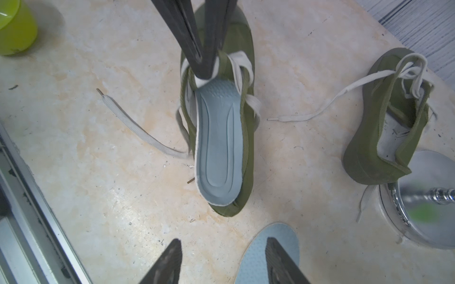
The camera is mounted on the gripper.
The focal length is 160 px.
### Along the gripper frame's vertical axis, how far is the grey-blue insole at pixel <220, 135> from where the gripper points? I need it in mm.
20 mm up

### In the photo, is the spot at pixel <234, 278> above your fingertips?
No

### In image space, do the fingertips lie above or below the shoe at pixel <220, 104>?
Below

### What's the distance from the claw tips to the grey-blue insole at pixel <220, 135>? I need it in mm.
108 mm

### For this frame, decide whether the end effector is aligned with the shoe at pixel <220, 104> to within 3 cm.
No

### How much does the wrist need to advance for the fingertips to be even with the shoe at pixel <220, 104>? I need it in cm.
11.7 cm

